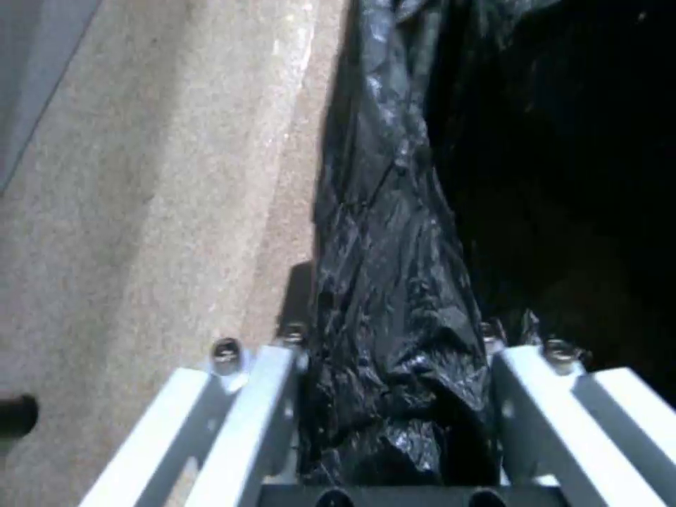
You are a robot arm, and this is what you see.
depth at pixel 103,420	32 cm.
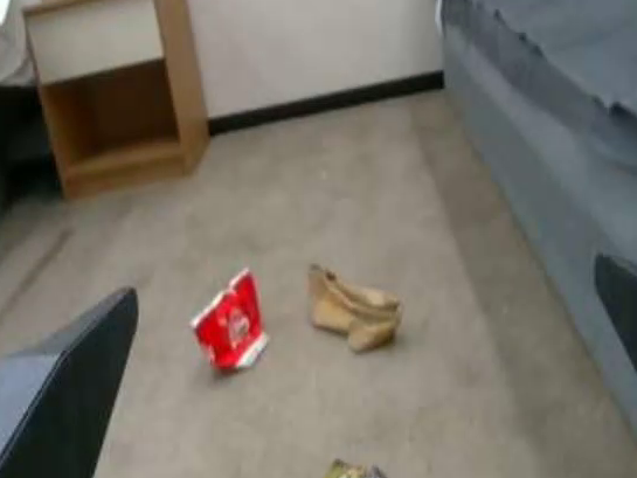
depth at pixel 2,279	137 cm.
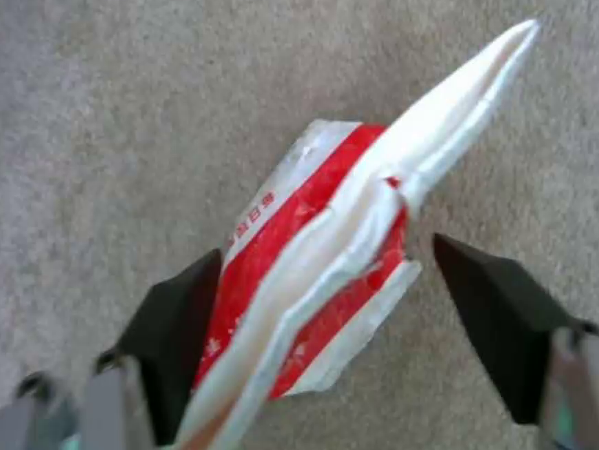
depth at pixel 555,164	18 cm.
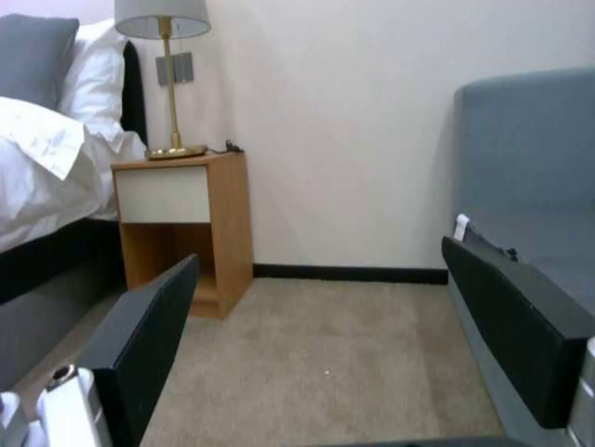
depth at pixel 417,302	111 cm.
